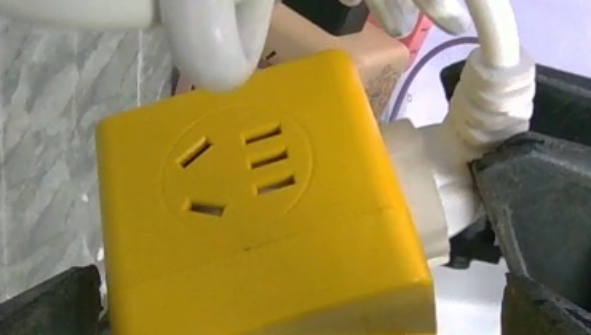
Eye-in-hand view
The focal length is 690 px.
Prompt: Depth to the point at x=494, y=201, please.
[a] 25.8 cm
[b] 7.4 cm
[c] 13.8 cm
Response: [c] 13.8 cm

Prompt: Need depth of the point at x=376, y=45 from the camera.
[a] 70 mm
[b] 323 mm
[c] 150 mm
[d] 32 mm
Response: [b] 323 mm

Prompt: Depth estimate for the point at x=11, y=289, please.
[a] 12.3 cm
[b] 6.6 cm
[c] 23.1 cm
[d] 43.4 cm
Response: [c] 23.1 cm

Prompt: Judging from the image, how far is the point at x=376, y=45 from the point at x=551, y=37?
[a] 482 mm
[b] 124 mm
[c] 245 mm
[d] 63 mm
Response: [a] 482 mm

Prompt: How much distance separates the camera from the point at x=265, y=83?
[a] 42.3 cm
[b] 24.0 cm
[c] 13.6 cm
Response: [c] 13.6 cm

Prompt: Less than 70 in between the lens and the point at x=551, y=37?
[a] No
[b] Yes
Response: [b] Yes

